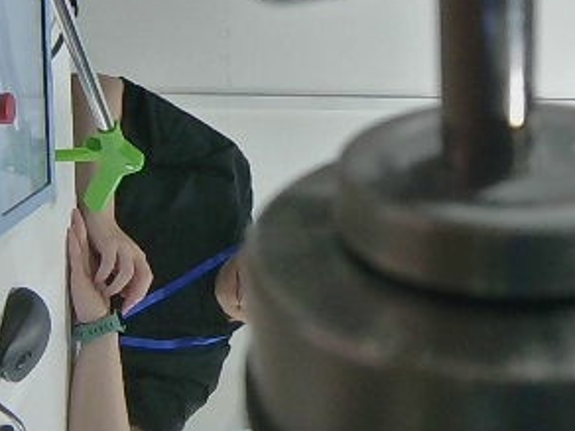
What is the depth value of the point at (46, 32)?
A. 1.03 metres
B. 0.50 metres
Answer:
A
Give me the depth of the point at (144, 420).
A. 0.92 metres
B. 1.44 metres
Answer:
B
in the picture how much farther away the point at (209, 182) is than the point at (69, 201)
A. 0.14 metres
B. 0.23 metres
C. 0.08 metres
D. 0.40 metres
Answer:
B
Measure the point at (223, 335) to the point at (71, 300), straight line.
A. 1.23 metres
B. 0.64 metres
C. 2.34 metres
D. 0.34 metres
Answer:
D
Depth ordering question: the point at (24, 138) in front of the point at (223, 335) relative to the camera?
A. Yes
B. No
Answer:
A
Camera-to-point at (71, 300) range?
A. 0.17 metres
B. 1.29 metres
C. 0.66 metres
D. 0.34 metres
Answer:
B
